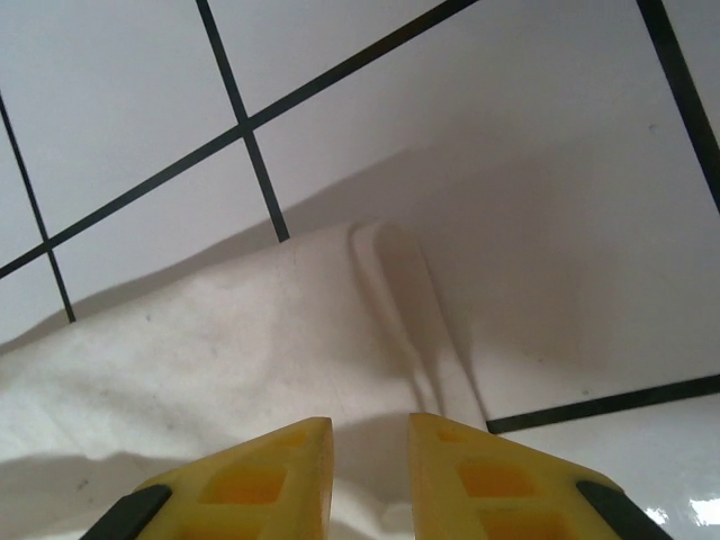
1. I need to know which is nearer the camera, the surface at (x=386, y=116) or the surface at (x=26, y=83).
the surface at (x=386, y=116)
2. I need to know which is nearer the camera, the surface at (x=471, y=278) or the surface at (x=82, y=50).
the surface at (x=471, y=278)
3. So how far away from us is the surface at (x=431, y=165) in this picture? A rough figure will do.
111 mm
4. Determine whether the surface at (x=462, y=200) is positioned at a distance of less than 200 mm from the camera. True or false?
true
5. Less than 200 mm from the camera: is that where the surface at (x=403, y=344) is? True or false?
true
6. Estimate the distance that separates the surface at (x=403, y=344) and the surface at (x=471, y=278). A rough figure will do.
24 mm
